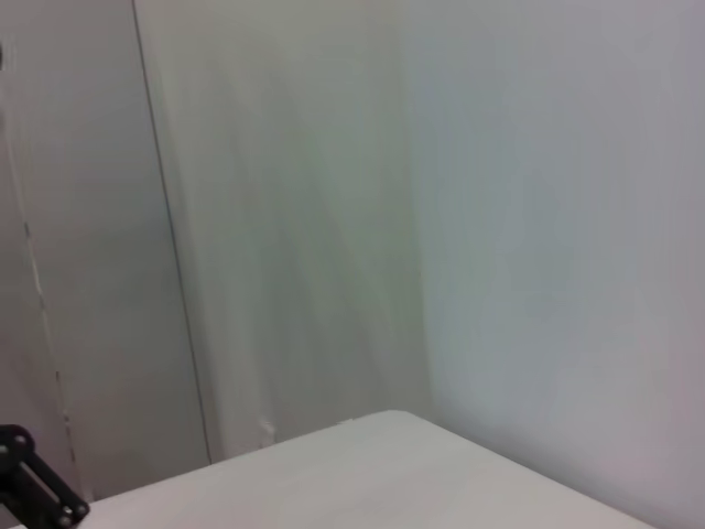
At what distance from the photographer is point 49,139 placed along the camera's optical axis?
1.292 metres

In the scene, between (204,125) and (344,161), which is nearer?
(344,161)

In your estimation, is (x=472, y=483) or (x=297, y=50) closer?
(x=472, y=483)

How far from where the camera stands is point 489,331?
67.5 centimetres

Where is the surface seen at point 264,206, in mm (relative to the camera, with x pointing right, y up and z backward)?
(-149, 94, -1048)

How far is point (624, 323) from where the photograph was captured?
52.5cm

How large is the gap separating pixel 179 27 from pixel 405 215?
657 mm

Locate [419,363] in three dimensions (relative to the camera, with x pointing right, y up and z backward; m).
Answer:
(0.071, -0.116, -0.796)

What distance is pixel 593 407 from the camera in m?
0.575

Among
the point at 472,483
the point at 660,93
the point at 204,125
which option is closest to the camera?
the point at 660,93

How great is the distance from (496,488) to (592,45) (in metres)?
0.388

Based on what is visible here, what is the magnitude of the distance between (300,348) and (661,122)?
2.280 feet

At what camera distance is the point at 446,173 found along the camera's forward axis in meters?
0.666

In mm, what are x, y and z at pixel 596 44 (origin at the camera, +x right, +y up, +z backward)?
(172, 161, -488)

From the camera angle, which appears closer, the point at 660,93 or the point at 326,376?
the point at 660,93

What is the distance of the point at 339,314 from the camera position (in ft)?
3.042

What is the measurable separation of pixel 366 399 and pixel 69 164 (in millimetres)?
797

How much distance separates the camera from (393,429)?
782mm

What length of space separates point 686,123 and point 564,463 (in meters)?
0.329

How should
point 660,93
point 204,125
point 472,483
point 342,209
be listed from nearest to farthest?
point 660,93
point 472,483
point 342,209
point 204,125

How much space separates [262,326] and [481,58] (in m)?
0.677

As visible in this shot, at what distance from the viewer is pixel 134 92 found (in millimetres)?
1353

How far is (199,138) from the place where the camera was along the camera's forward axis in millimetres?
1198
